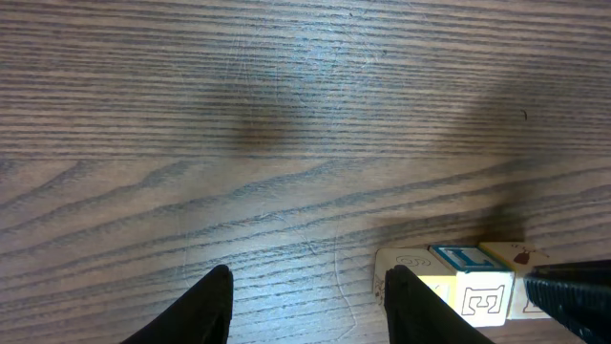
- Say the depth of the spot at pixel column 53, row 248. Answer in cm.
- Around 15.3 cm.
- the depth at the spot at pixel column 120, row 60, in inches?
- Around 5.5 in.
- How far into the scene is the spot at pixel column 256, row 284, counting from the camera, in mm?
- Around 168 mm.
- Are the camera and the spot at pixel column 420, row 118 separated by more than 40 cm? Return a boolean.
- False
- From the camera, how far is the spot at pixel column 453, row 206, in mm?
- Around 172 mm.
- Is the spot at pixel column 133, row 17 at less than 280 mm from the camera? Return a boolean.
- True
